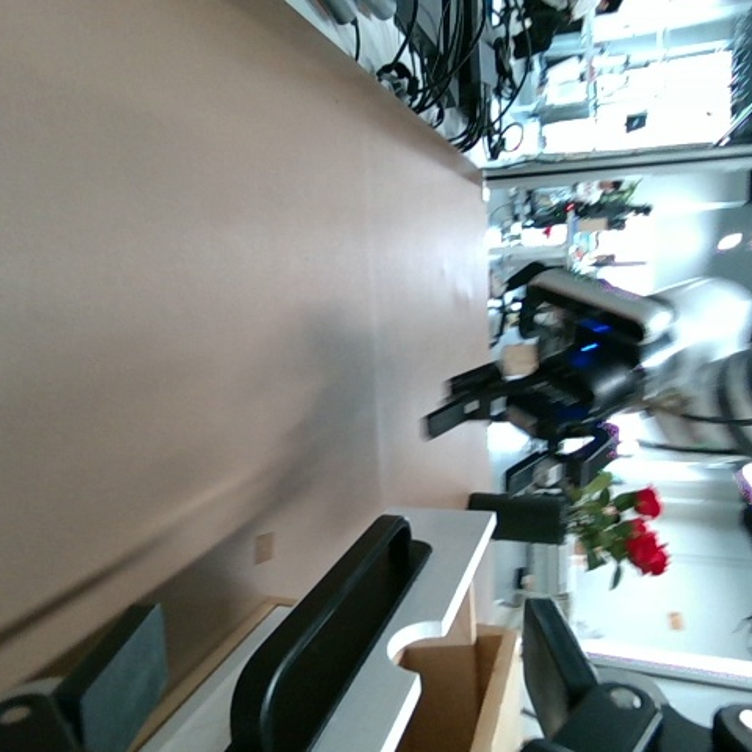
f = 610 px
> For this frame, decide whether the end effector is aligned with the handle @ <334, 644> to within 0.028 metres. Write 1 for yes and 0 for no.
0
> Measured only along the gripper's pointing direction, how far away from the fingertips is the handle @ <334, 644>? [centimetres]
10.6 centimetres
